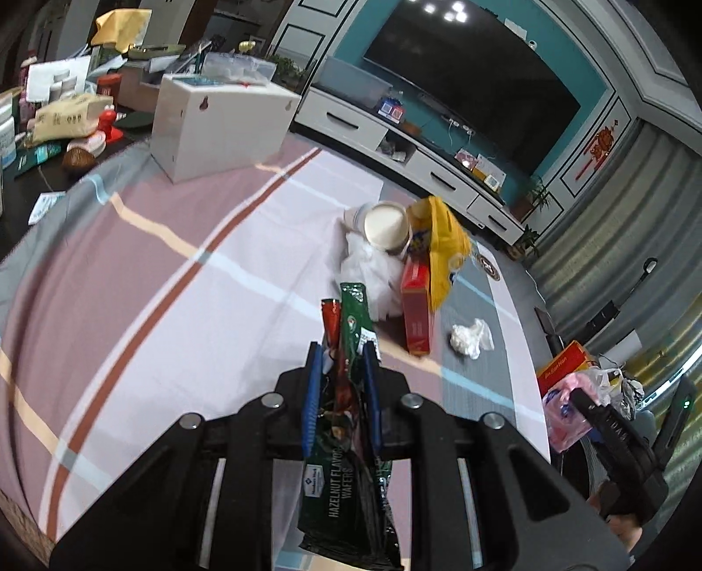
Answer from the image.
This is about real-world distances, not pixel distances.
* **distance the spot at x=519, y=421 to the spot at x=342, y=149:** 74.5 in.
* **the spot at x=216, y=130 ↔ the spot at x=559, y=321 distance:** 107.6 in.
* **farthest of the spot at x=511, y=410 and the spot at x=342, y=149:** The spot at x=342, y=149.
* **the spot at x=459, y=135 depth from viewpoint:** 69.9 in.
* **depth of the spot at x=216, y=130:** 10.1 in.
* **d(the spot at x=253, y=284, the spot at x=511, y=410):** 14.4 in.
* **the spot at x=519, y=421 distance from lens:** 11.1 in.
